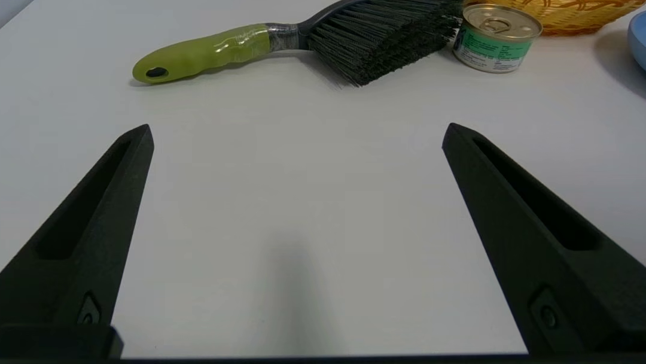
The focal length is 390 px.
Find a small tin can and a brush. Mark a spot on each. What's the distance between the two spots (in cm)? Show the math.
Small tin can: pixel (498, 32), depth ≈ 33.3 cm
Brush: pixel (386, 26), depth ≈ 30.4 cm
Offset in the image plane ≈ 10.6 cm
Depth offset = 33.3 − 30.4 = 2.9 cm
Straight-line distance = √(offset in the image plane² + depth offset²) = √(10.6² + 2.9²) = 11.0 cm
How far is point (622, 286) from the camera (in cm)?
6.7
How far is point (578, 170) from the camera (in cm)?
25.3
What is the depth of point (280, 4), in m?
0.443
